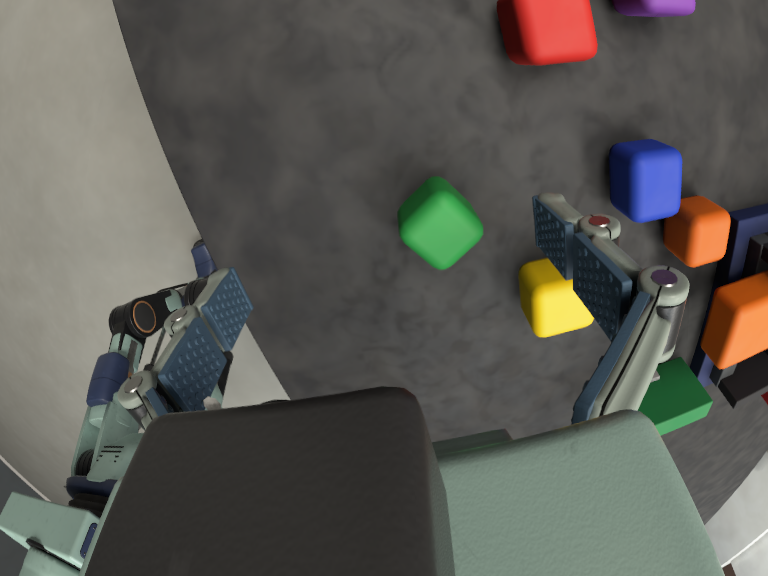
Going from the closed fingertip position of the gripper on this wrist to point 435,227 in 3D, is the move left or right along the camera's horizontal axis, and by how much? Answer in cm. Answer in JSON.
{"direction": "right", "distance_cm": 3.2}

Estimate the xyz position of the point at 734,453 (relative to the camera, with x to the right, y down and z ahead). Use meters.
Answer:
(0.761, 0.359, 0.544)

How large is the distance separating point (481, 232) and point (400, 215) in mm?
55

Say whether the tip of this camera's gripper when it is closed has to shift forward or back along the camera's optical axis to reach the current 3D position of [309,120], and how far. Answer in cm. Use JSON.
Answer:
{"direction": "forward", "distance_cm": 7.3}

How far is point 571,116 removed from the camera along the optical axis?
0.239m

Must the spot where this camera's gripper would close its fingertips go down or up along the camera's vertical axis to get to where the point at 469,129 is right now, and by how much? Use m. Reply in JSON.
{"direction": "up", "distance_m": 0.094}

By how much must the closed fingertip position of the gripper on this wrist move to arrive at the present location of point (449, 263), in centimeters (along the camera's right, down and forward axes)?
(4.3, 0.0, 7.7)

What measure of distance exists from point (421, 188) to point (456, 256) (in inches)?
2.05

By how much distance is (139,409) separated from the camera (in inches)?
4.17

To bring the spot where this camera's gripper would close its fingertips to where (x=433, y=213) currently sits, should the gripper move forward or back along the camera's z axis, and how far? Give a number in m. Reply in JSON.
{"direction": "forward", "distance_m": 0.058}

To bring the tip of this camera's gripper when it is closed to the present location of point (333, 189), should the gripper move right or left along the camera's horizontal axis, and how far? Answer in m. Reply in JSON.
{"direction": "left", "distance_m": 0.036}

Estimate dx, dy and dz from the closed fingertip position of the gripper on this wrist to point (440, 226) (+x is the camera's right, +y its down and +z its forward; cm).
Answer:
(3.5, -2.2, 6.2)

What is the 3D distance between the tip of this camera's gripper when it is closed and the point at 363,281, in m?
0.142

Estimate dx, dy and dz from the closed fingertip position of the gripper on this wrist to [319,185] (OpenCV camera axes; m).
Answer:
(-0.046, -0.058, 0.098)

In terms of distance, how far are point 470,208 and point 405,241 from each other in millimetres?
48

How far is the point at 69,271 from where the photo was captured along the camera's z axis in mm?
1269

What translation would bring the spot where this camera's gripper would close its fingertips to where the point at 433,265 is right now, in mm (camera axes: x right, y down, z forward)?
(33, 1, 80)

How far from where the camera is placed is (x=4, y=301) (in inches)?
53.31

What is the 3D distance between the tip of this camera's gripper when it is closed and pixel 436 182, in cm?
9.7

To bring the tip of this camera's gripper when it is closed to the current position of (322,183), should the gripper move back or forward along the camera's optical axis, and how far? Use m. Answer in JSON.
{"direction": "forward", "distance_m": 0.097}
